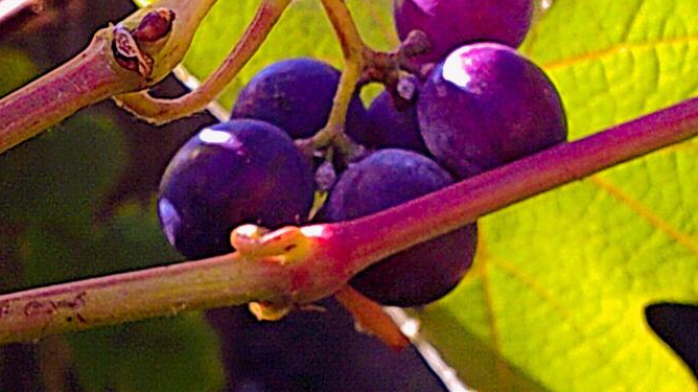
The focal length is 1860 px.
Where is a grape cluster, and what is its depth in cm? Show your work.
Position in the image: (390, 133)
Edges: (182, 253), (532, 13)
Size in the image = sqrt((532 - 182)^2 + (253 - 13)^2) = 424 px
Real size: about 4.1 cm
Depth = focal length * real size / size in the image = 1860 * 4.1 / 424 = 18.0 cm
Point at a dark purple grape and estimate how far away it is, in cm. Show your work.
Position in the image: (419, 259)
Edges: (369, 157), (435, 300)
Size in the image = sqrt((435 - 369)^2 + (300 - 157)^2) = 157 px
Real size: about 1.5 cm
Depth = focal length * real size / size in the image = 1860 * 1.5 / 157 = 17.8 cm
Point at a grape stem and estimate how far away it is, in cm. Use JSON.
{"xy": [265, 8], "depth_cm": 16.2}
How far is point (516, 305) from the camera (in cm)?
24.5
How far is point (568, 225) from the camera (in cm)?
24.0
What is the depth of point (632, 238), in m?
0.24
